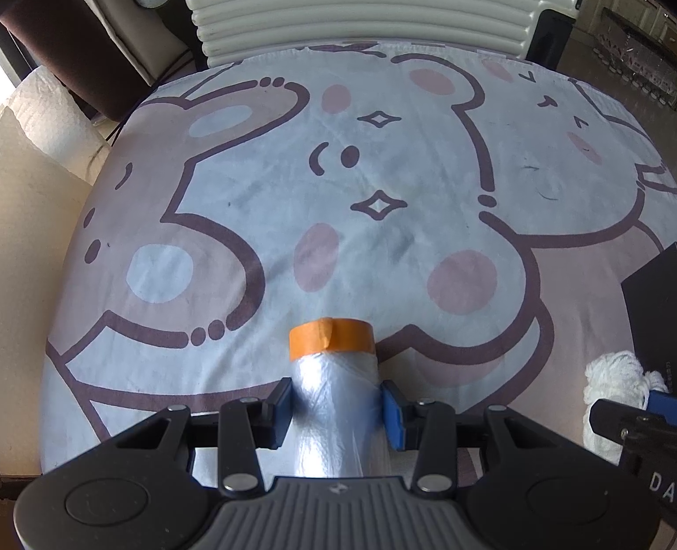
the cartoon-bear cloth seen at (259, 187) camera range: 0.240 m
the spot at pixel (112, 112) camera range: 0.342 m
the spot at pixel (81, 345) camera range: 0.202 m
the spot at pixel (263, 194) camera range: 0.237 m
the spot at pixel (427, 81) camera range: 0.293 m
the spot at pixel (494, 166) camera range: 0.239 m
